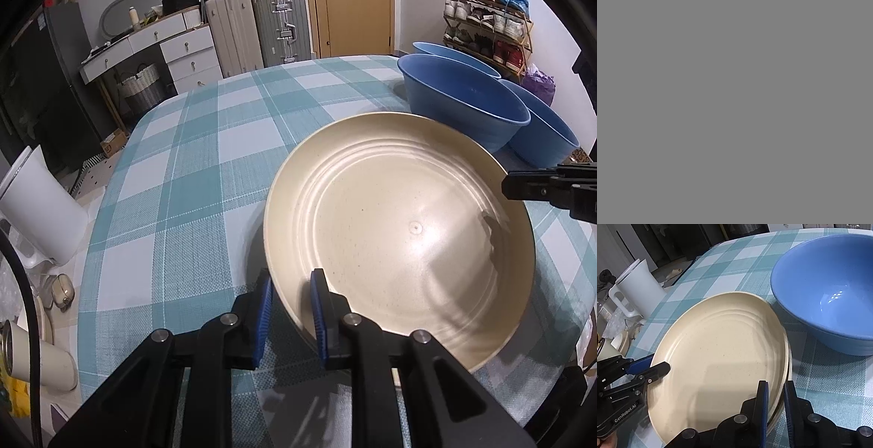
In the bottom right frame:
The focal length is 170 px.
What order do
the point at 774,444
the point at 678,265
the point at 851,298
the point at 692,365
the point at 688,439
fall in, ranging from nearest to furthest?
1. the point at 688,439
2. the point at 774,444
3. the point at 851,298
4. the point at 692,365
5. the point at 678,265

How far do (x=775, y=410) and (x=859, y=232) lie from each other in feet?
1.66

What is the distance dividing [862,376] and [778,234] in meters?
0.47

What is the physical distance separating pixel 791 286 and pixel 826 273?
6.4 centimetres

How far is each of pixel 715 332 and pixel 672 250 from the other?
253.9 cm

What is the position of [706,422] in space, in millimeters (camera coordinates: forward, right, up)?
(170, -37, -94)

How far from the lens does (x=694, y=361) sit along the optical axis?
0.23 meters

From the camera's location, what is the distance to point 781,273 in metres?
0.16

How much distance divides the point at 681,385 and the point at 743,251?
1.270 feet

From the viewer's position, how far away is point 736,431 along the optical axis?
69mm

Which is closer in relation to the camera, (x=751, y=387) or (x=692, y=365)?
(x=751, y=387)

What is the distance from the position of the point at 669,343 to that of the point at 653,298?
457mm

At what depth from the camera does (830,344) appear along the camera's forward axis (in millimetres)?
122

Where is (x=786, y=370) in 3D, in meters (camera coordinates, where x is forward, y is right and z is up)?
(0.131, 0.042, -0.028)

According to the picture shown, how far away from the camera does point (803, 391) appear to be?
0.15 meters

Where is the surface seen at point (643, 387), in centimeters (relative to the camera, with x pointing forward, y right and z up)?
(17.8, -11.6, -5.9)

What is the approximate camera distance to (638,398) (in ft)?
0.55

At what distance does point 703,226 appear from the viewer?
165.8 centimetres

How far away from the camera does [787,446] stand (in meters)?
0.13

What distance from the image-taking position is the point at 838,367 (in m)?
0.15

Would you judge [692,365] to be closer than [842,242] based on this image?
No

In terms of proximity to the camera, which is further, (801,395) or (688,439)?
(801,395)

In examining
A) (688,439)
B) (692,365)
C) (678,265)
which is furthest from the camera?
(678,265)
